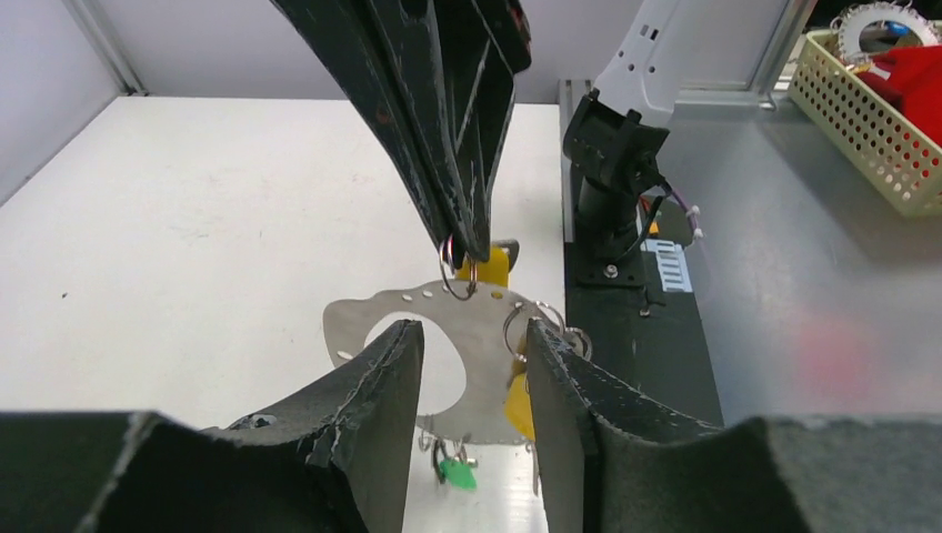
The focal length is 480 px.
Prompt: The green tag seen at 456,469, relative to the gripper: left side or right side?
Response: Left.

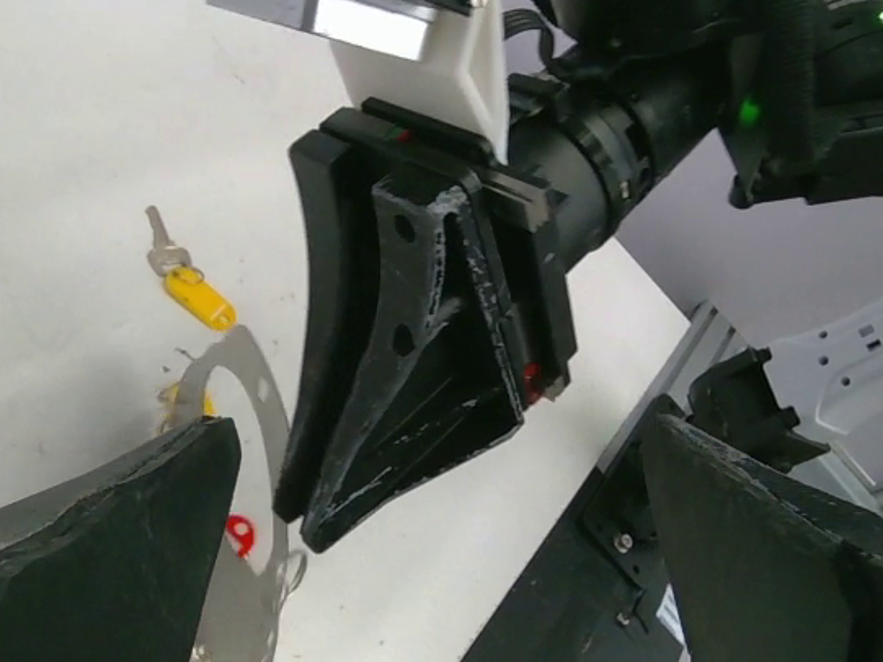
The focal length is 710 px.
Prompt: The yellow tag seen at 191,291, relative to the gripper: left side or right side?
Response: Left.

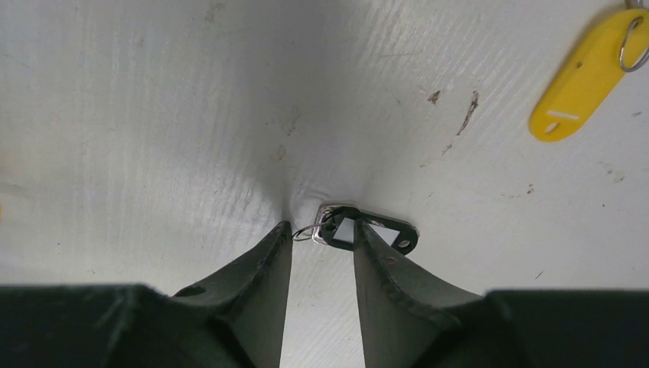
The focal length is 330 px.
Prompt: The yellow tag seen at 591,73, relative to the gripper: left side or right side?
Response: Right.

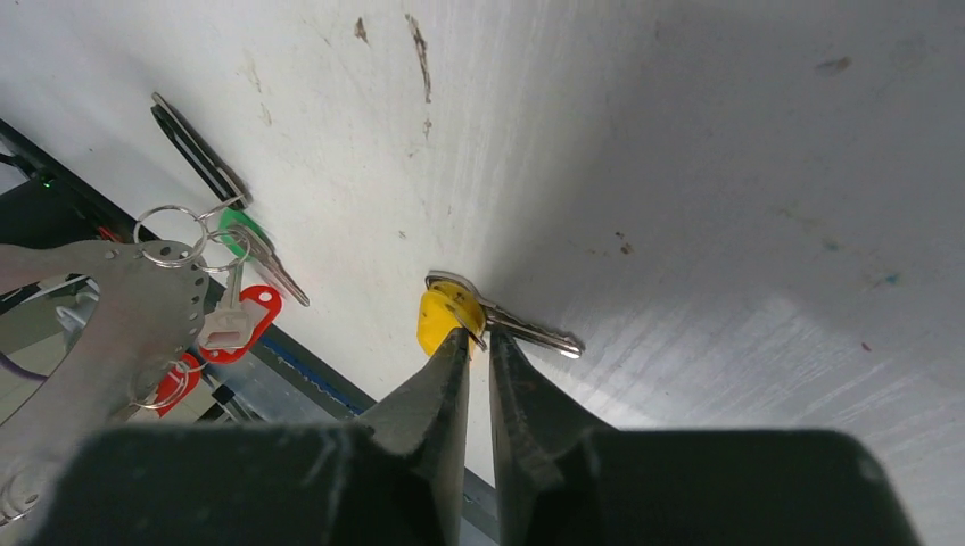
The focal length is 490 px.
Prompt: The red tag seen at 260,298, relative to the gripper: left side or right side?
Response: Left.

